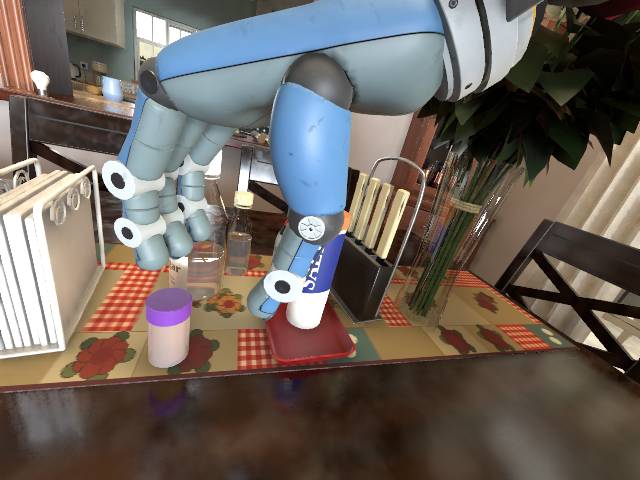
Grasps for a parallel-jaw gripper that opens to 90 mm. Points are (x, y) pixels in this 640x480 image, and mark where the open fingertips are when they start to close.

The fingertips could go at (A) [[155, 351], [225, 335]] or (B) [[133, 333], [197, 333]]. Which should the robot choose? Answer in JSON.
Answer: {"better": "B", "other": "slips"}

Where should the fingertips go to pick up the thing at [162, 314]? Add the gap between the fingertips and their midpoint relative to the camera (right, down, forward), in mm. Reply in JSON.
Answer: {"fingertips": [[132, 328], [201, 319]], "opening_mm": 61, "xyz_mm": [-154, 85, 262]}

